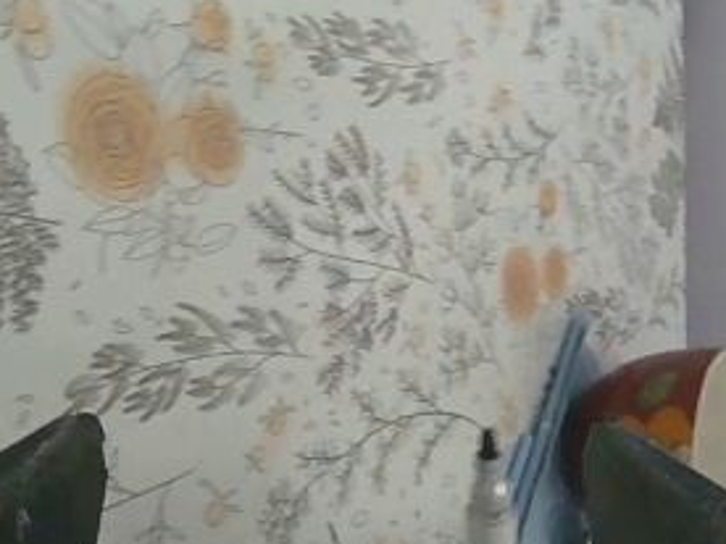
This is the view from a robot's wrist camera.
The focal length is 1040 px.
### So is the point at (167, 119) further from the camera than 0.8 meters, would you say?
No.

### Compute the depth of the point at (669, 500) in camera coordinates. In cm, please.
Roughly 11 centimeters.

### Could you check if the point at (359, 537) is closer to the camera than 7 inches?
No.

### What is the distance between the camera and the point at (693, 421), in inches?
Roughly 19 inches.

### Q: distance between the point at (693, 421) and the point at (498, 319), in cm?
Roughly 10 centimeters.

